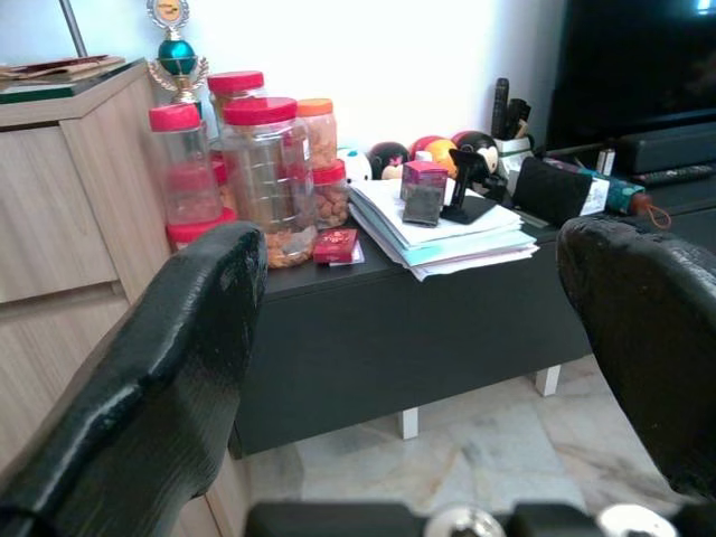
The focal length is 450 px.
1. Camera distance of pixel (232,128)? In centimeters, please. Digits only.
68.6
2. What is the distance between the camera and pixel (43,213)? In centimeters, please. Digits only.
39.2
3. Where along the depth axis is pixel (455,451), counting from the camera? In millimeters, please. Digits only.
1060
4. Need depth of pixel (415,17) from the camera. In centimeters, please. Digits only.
93.9
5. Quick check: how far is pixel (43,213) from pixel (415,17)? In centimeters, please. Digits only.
82.2
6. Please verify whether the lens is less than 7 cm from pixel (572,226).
no
